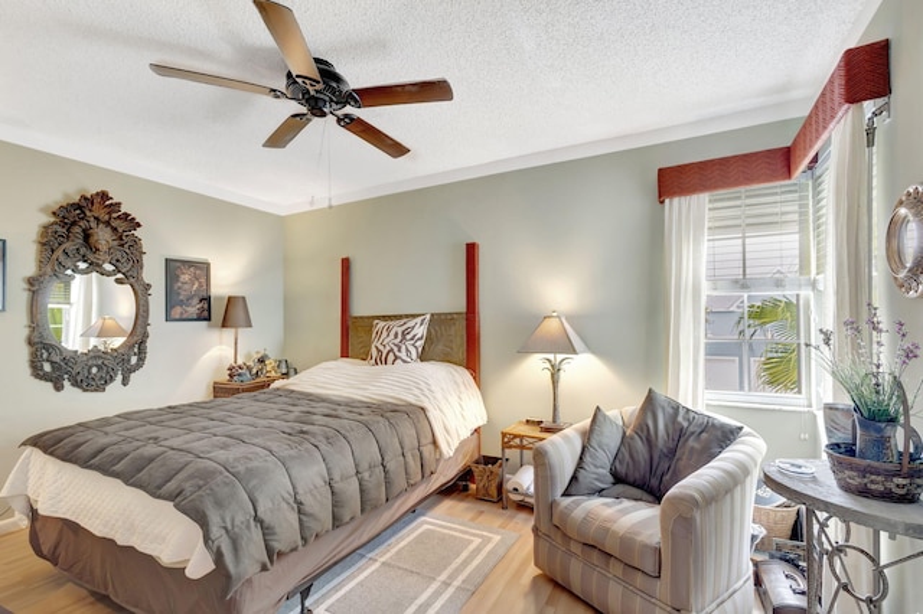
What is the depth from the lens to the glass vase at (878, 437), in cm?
123.4
